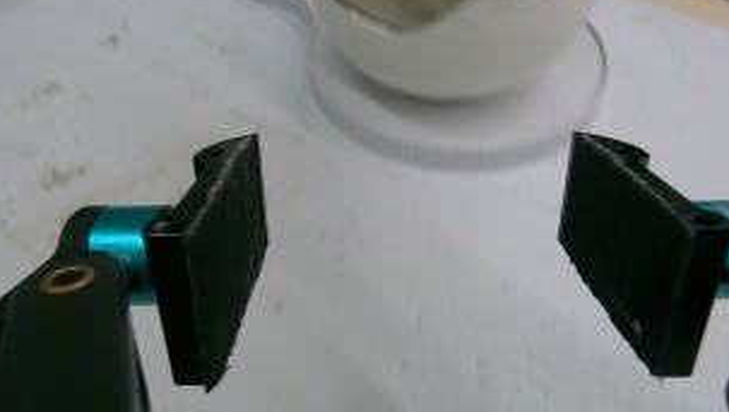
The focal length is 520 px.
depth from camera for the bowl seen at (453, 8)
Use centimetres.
19.6 cm

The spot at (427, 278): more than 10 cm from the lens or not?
yes

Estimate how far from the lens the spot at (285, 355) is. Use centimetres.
19.9 cm

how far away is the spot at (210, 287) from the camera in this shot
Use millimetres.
82 mm

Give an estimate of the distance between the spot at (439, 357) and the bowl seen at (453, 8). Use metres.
0.132 m

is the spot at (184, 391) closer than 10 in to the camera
yes

